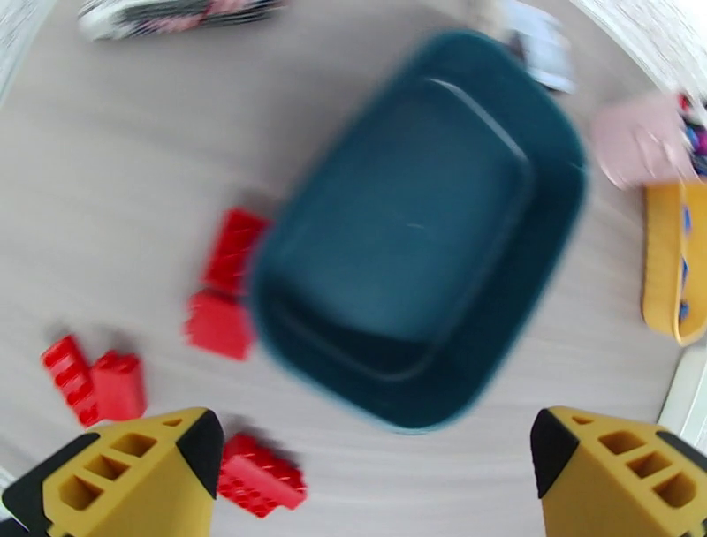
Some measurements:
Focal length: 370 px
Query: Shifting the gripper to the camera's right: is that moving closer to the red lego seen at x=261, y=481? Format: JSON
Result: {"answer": "no"}
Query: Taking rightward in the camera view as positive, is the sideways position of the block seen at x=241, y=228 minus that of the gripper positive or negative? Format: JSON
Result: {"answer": "negative"}
